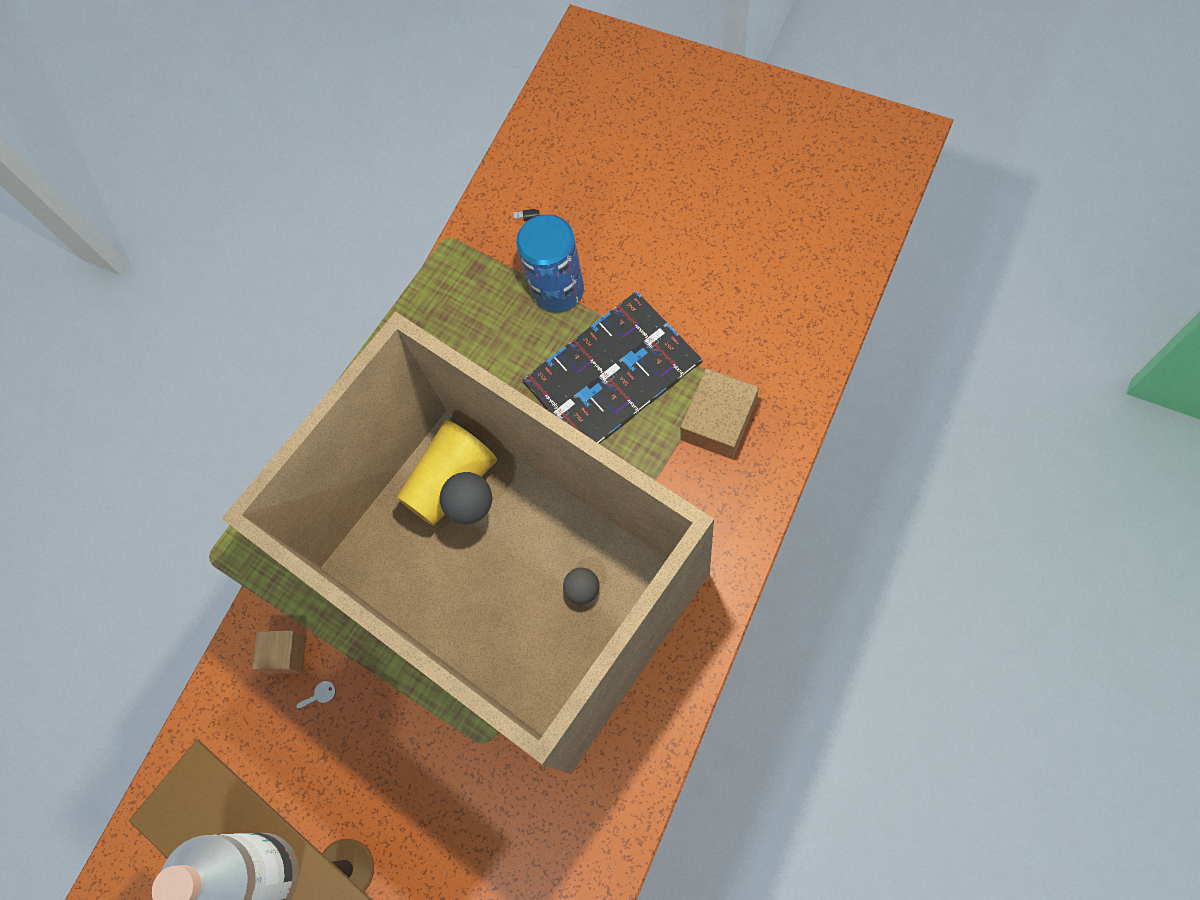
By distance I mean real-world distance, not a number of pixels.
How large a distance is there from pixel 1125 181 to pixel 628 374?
5.279 feet

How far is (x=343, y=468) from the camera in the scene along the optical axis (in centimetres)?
107.1

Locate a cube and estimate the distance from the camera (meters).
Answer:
[279, 652], 1.089 meters

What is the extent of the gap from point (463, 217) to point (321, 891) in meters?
0.810

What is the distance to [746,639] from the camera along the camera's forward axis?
196.6cm

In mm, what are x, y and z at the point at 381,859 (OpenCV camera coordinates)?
(-226, 423, 1048)

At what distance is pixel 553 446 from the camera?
1009 mm

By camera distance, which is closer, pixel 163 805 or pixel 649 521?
pixel 163 805

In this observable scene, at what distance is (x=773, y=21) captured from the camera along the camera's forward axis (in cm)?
234.0

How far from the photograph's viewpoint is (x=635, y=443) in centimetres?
117.8

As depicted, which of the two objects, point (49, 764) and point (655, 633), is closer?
point (655, 633)

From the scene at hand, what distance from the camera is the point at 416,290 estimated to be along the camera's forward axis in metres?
1.272

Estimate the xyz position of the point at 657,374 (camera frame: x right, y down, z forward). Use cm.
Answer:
(6.8, -8.9, 119.4)

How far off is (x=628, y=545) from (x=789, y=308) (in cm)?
35.1

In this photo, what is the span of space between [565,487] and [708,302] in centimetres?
29.3

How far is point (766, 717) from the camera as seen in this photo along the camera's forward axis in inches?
75.35

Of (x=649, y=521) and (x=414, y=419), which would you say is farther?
(x=414, y=419)

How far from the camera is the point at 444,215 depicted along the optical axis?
2352 millimetres

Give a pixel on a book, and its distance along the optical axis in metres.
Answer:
[613, 369], 1.201 metres
